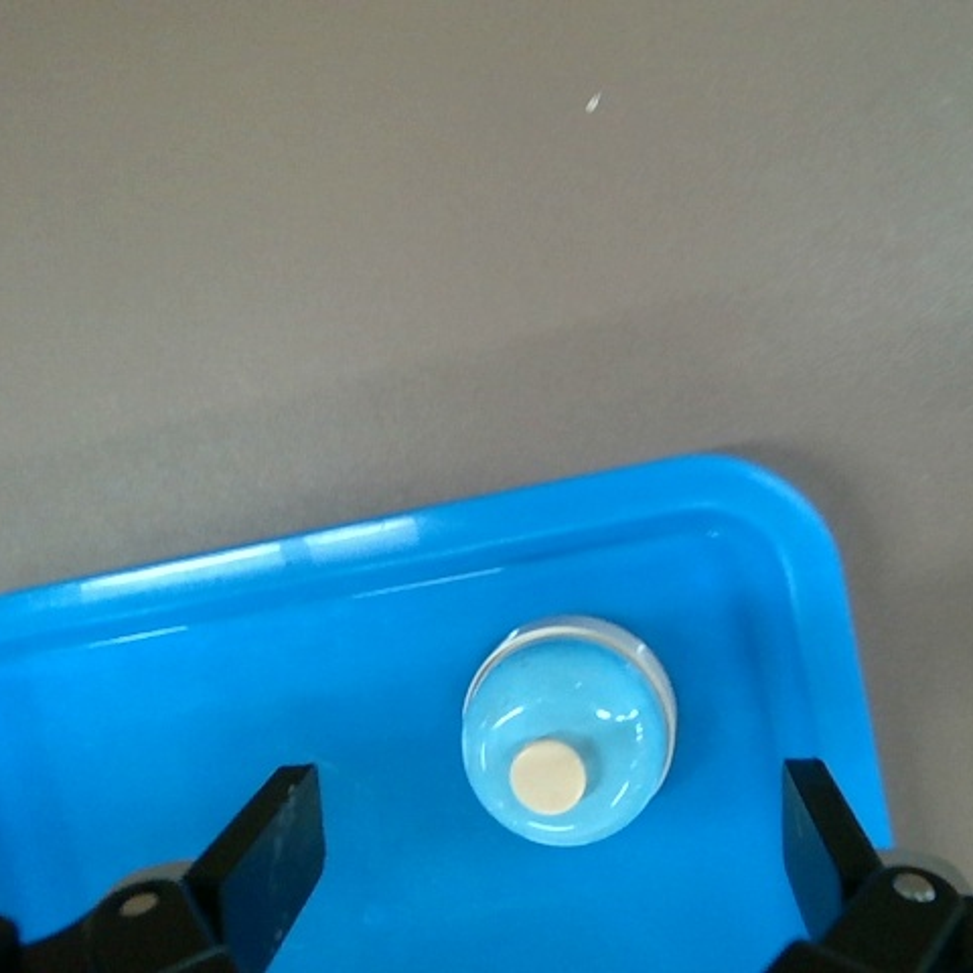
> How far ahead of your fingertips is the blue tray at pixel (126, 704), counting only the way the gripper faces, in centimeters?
around 9.9 cm
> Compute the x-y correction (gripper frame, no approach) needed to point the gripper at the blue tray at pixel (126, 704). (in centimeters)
left by 15.0 cm, down by 2.5 cm
